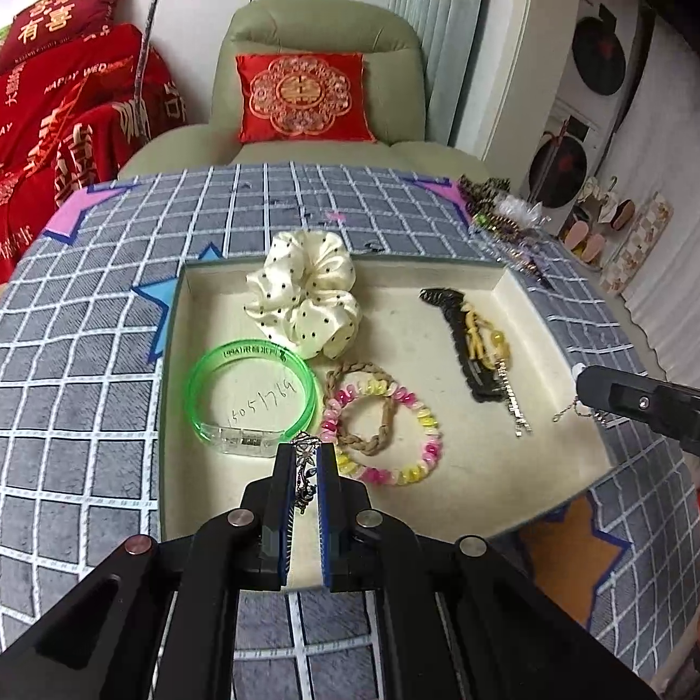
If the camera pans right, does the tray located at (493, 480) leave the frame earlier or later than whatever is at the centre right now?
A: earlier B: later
B
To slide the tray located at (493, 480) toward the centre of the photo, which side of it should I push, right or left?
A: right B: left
A
